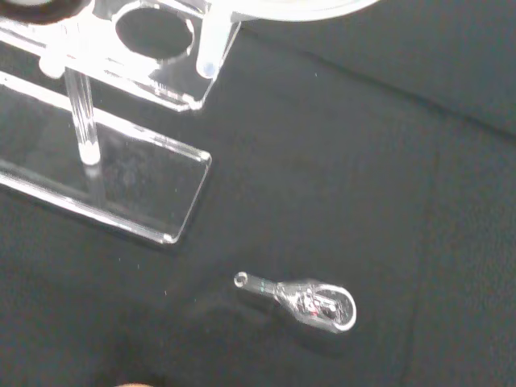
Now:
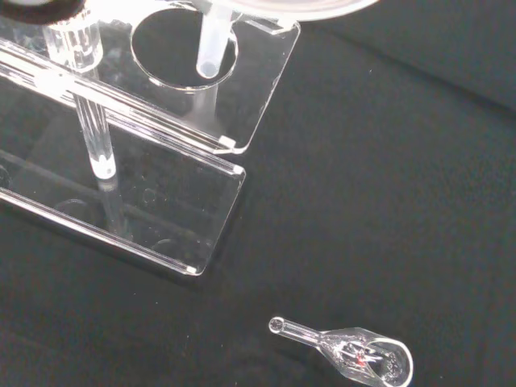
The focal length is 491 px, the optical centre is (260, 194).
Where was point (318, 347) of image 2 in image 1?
[275, 297]
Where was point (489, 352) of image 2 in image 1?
[423, 301]
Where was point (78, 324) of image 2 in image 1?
[70, 284]
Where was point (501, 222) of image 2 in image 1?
[430, 195]
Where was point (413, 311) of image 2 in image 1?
[357, 268]
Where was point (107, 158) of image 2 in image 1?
[93, 143]
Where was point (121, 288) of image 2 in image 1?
[106, 254]
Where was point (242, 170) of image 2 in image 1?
[208, 156]
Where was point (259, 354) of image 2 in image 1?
[226, 305]
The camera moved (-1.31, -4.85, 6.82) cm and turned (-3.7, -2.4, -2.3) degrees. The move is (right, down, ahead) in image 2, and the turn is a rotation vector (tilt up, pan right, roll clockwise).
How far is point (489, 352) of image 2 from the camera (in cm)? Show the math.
In image 1: (423, 301)
Lens distortion: small
Without the rotation = (423, 301) rotated by (3.7, 2.4, 2.3) degrees = (440, 276)
Disparity in y = 276 − 352 = -76 px
Pixels from centre = 276 − 194 = 82 px
Depth = (focal length × move down − pixels from centre × move ahead) ÷ disparity = (491 × (-4.85) − 82 × 6.82) ÷ (-76) = (-2381.35 − 559.24) ÷ (-76) = -2940.59 ÷ (-76) = 38.7 cm
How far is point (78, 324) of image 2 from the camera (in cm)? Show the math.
In image 1: (70, 284)
Lens distortion: small
Without the rotation = (70, 284) rotated by (3.7, 2.4, 2.3) degrees = (92, 243)
Disparity in y = 243 − 324 = -81 px
Pixels from centre = 243 − 194 = 49 px
Depth = (focal length × move down − pixels from centre × move ahead) ÷ disparity = (491 × (-4.85) − 49 × 6.82) ÷ (-81) = (-2381.35 − 334.18) ÷ (-81) = -2715.53 ÷ (-81) = 33.5 cm
